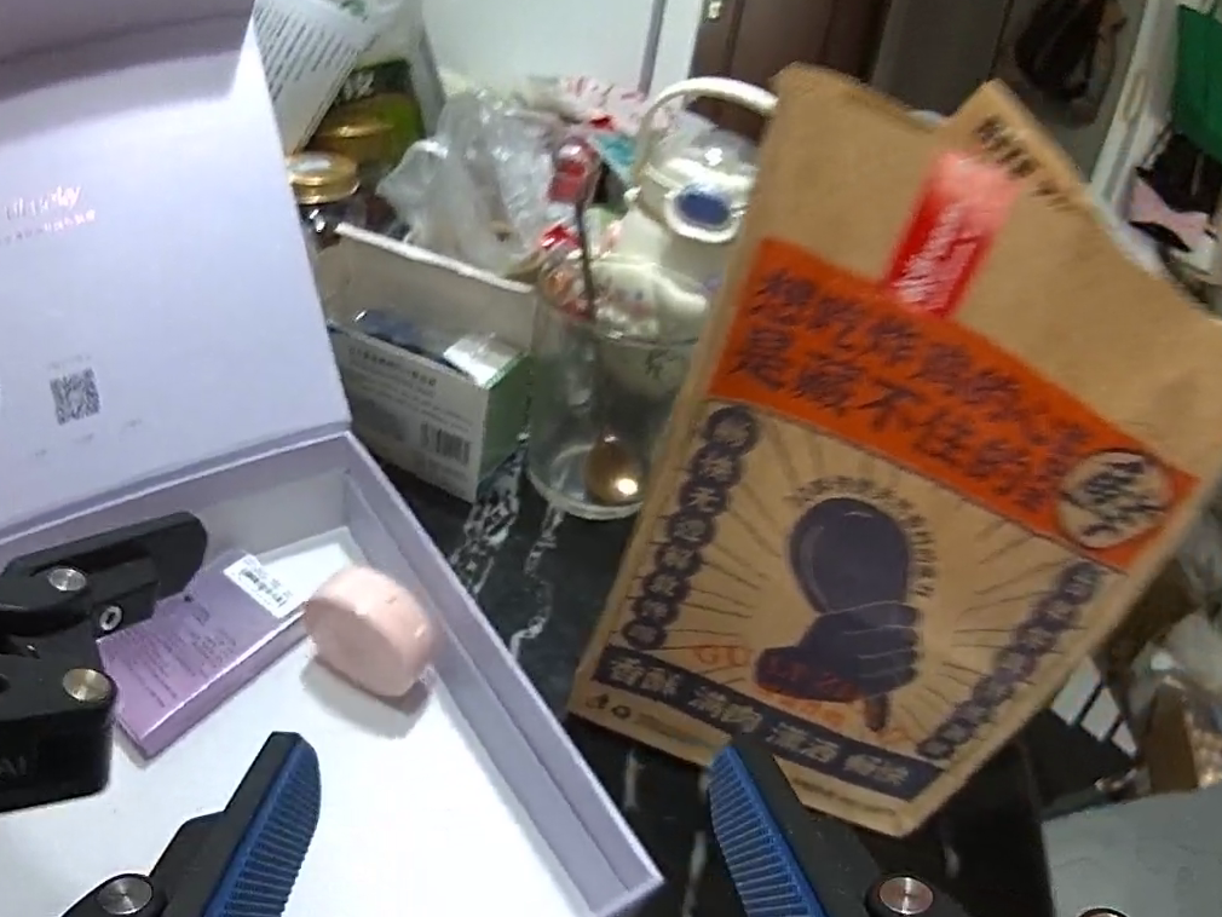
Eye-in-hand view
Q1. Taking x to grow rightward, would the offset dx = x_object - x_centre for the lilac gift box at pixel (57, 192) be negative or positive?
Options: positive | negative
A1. negative

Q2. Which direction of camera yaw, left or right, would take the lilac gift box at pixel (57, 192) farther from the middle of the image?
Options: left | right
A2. right

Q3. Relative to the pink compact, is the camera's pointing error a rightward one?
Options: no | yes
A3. yes

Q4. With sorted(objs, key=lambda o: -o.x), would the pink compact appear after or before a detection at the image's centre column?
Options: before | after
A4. after

